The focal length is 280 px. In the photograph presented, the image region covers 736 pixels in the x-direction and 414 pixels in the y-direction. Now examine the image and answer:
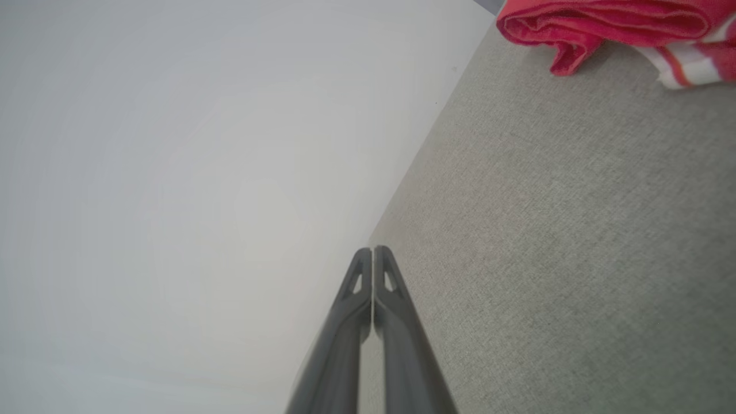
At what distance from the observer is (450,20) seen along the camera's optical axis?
49.9 cm

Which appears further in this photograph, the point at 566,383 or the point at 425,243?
the point at 425,243

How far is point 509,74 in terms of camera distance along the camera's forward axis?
0.860ft

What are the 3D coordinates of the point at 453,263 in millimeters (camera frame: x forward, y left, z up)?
(236, -72, -48)

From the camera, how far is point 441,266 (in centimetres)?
24.9

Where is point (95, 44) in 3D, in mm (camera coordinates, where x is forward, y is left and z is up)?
(392, 397, 236)

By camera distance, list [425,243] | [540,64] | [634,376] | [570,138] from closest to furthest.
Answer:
[634,376], [570,138], [540,64], [425,243]

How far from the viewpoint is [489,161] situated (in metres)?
0.240

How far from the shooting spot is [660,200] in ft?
0.402

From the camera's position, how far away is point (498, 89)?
270mm

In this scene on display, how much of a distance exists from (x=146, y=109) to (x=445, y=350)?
0.538 m

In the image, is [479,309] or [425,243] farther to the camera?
[425,243]

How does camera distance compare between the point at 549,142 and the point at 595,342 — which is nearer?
the point at 595,342

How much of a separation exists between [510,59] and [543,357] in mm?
259

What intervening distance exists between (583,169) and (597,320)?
0.082m

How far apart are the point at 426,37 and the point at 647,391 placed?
532mm

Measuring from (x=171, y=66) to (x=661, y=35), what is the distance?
0.549m

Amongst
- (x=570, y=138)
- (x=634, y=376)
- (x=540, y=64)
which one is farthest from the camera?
(x=540, y=64)

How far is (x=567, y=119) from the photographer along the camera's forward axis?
0.182 m

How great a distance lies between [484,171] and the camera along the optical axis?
0.241m

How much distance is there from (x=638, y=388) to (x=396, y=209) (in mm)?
310

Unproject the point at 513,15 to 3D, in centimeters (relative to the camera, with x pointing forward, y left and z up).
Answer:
(18.4, -9.7, 12.7)

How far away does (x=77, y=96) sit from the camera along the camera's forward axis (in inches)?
16.30
